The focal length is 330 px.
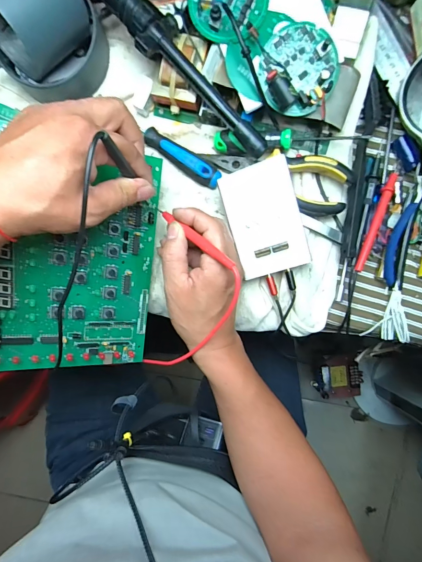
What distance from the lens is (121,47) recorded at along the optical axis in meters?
0.39

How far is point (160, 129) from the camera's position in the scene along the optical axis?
38.1 cm

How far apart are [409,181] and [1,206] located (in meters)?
0.38

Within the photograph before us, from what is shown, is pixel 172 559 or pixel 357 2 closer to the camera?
pixel 172 559

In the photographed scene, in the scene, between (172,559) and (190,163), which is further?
(190,163)

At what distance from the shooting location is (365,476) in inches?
38.45

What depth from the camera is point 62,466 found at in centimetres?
47.9

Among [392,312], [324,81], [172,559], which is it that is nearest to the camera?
[172,559]

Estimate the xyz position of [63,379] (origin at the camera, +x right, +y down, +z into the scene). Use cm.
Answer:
(-24.4, 16.5, 52.9)

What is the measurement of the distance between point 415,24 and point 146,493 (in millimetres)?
539

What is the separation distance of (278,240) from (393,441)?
3.205 ft

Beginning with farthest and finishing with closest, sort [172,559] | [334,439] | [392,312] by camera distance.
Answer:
[334,439]
[392,312]
[172,559]

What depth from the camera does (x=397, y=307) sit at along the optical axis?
364 millimetres

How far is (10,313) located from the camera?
0.30 meters

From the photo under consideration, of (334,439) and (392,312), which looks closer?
(392,312)

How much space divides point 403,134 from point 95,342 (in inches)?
15.35

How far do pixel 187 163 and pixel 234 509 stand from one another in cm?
37.4

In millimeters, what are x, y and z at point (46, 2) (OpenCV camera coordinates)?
(-142, -236, 316)

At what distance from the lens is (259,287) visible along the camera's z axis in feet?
1.18

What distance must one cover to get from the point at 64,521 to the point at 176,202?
33.0 centimetres

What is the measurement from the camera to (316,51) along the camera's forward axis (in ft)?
1.07

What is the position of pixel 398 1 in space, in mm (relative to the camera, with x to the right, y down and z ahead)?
(191, -281, 384)

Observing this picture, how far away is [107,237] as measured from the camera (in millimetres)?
334
